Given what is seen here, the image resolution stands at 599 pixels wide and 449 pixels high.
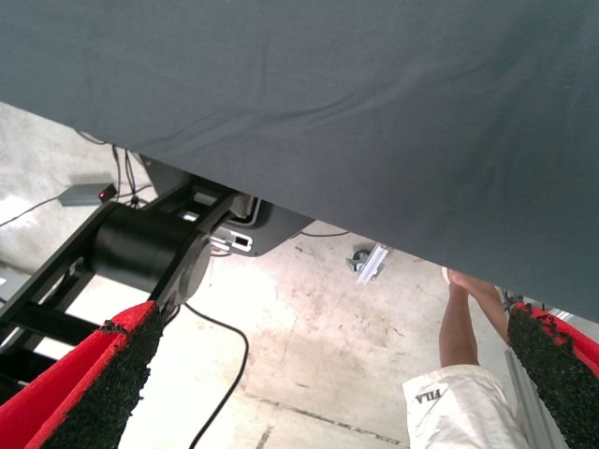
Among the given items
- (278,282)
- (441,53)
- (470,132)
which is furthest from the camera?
(278,282)

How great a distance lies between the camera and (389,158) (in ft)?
0.780

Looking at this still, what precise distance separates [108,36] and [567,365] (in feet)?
0.917

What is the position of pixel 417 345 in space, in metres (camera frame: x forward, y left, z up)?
(1.581, -0.499, -0.555)

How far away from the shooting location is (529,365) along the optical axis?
0.088 m

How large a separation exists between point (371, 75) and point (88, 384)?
20.1cm

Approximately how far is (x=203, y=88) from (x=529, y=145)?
207 mm

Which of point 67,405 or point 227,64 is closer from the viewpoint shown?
point 67,405

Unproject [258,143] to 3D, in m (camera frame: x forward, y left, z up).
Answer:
(0.249, 0.032, 0.053)

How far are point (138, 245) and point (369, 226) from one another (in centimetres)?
39.1

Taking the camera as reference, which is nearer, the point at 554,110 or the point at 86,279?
the point at 554,110

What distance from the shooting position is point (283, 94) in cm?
22.7

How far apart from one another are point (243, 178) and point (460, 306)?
1097 mm

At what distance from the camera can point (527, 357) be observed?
8.9 cm

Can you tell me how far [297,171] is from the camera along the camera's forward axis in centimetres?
25.7

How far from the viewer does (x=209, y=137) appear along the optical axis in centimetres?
25.4

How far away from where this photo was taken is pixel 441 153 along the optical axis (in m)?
0.229

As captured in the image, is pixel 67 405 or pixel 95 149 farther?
pixel 95 149

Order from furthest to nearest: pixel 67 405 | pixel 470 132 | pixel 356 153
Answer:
pixel 356 153 > pixel 470 132 > pixel 67 405

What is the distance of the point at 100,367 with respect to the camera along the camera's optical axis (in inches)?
2.69

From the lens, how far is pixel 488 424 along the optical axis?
78.4 centimetres

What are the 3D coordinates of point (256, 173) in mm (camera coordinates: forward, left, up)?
(263, 35, 34)

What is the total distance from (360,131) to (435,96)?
0.049 m
